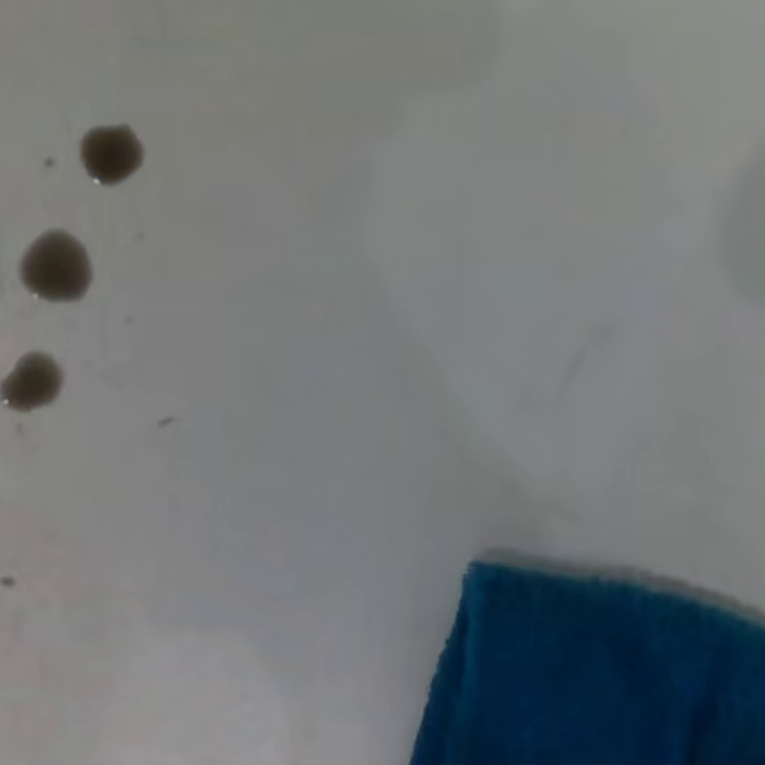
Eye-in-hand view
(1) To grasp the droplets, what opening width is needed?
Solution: 1.5 centimeters
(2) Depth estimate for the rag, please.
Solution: 19.8 centimeters
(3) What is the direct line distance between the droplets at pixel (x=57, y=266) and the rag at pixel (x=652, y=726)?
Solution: 14.7 centimeters
